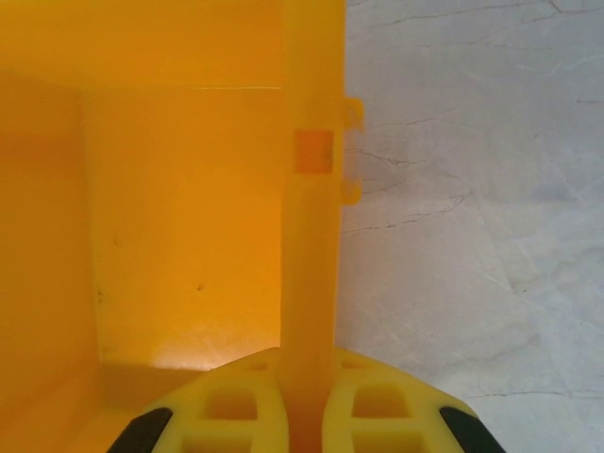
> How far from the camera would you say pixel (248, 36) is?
9.6 cm
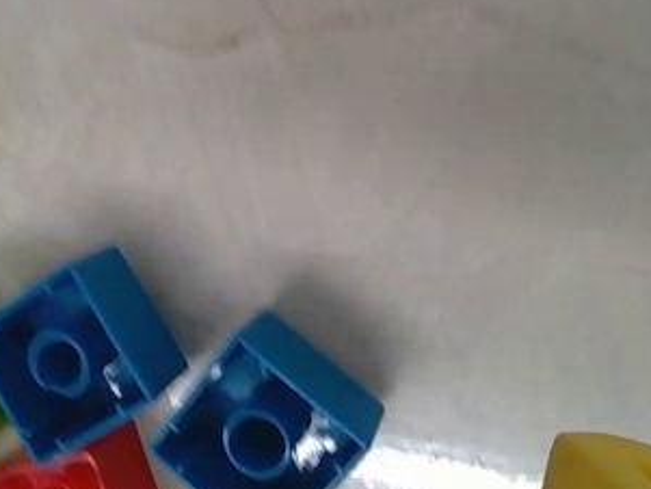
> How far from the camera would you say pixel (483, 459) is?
17.5 cm
